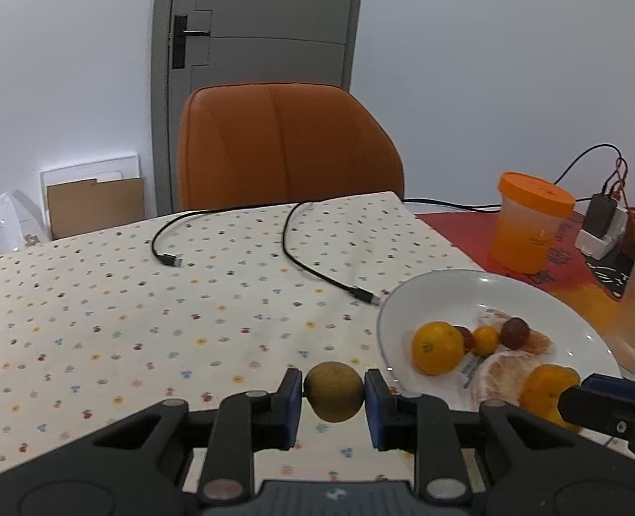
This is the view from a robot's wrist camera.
[request] Guess how far the orange-lidded jar at (530, 222) is from the lens. (in millimetres) Answer in a sentence.
[reply] From the look of it, the orange-lidded jar at (530, 222) is 386 mm from the camera.
[request] So how far away from us is the white plate at (487, 286) in this picture (millimetres)? Answer in a sentence.
[reply] From where the picture was taken, the white plate at (487, 286) is about 319 mm away.
[request] Between the orange chair at (288, 147) and the small olive-green round fruit at (333, 389), which is further from where the shot was taken? Answer in a sentence.
[reply] For the small olive-green round fruit at (333, 389) versus the orange chair at (288, 147), the deeper object is the orange chair.
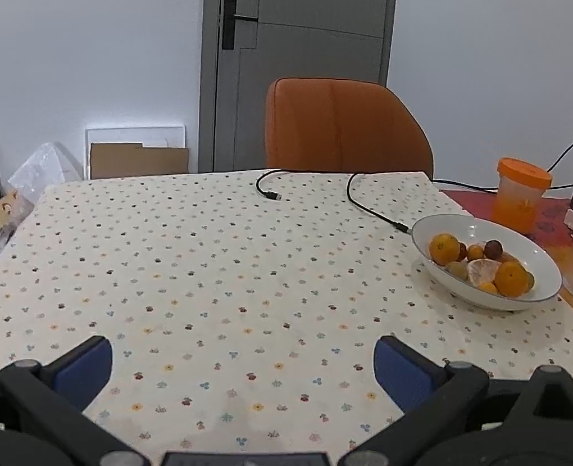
[request] Guess how far the white bowl at (536, 268) is from the lens. (in millimetres) Answer in a sentence.
[reply] From the look of it, the white bowl at (536, 268) is 471 mm from the camera.
[request] So how far away from us is the surface at (107, 39) in this picture (millimetres)? Answer in a sentence.
[reply] From where the picture was taken, the surface at (107, 39) is about 1508 mm away.
[request] Between the surface at (212, 77) and the orange chair at (345, 127), which is further from where the shot was taken? Answer in a sentence.
[reply] For the orange chair at (345, 127) versus the surface at (212, 77), the deeper object is the surface at (212, 77).
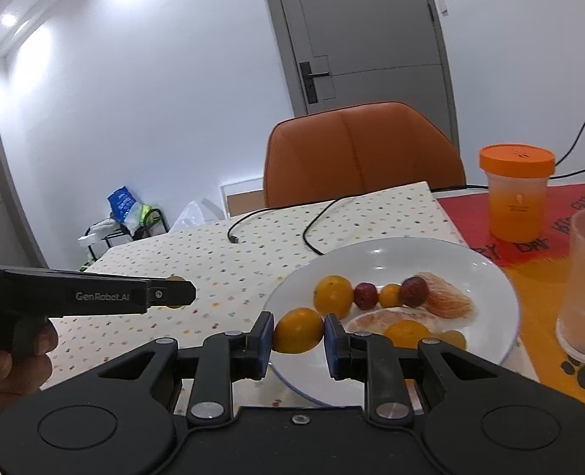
[request] Guess how far the small orange fruit at (297, 330) is from the lens. (in millimetres) Answer in a sentence.
[reply] From the look of it, the small orange fruit at (297, 330) is 121 mm from the camera.
[request] So how far away from us is the plate at (490, 274) in this picture (millimetres)? Answer in a sentence.
[reply] From where the picture was taken, the plate at (490, 274) is about 224 mm away.
[request] Between the surface at (403, 154) and the surface at (66, 245), which is further from where the shot was taken? Answer in a sentence.
[reply] For the surface at (66, 245) versus the surface at (403, 154), the deeper object is the surface at (66, 245).
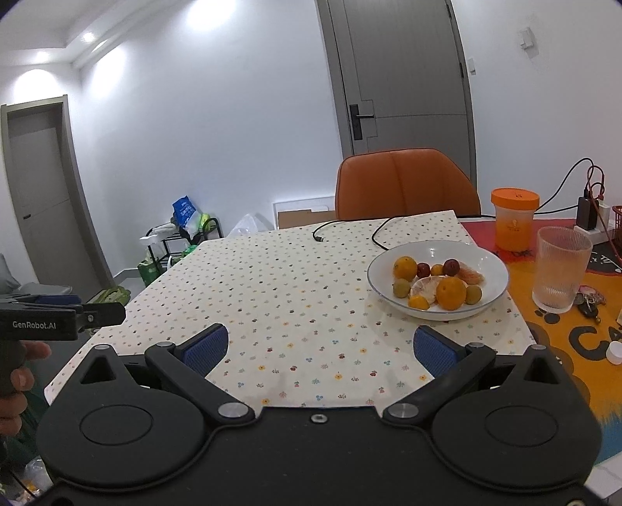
[request] Guess how far the surface at (428, 277) is from the lens. (in millimetres) Answer in a sentence.
[reply] From the look of it, the surface at (428, 277) is 385 mm from the camera.
[request] So how far away from us is the surface at (202, 185) in this picture (millimetres)? Answer in a sentence.
[reply] From where the picture was taken, the surface at (202, 185) is about 1986 mm away.
[request] Between the orange-lidded jar at (513, 218) and the white bowl at (494, 261), which is further from where the shot was taken? Answer in a sentence.
[reply] For the white bowl at (494, 261) versus the orange-lidded jar at (513, 218), the deeper object is the orange-lidded jar.
